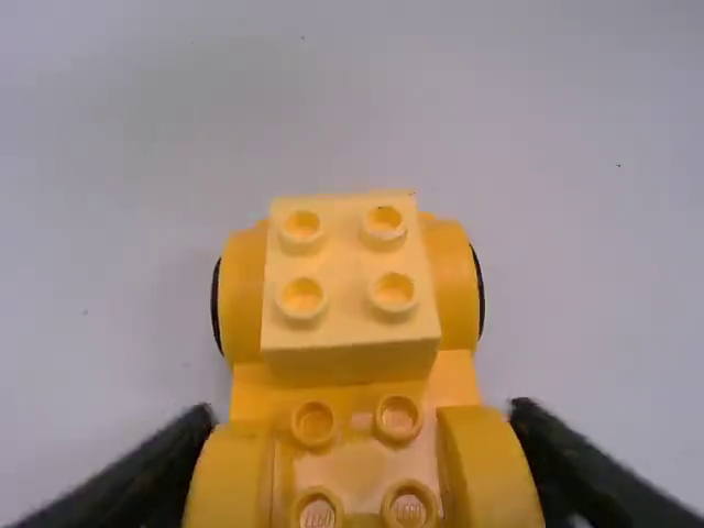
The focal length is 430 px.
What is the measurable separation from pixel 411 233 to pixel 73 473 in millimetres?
94

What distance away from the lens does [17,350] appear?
0.115 metres

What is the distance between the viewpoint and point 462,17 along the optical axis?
22.1cm

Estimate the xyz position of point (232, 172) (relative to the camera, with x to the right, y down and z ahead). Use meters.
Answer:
(-0.046, -0.035, 0.154)

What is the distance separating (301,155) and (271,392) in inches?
3.89

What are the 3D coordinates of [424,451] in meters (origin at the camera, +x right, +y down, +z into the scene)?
(0.012, 0.034, 0.080)

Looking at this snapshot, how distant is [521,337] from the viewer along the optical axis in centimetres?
11.7

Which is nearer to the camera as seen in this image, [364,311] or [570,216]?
[364,311]

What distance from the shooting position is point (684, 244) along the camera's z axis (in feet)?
0.446

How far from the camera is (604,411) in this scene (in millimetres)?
106

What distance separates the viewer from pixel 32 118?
173 millimetres

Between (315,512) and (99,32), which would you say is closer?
(315,512)

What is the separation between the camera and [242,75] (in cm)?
19.0

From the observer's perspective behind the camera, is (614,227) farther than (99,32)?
No

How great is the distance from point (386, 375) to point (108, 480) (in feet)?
0.159

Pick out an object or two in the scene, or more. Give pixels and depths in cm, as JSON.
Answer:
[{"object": "yellow car", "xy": [359, 468], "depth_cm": 7.8}]

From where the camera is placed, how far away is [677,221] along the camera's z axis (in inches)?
5.57

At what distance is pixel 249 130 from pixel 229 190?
0.033m
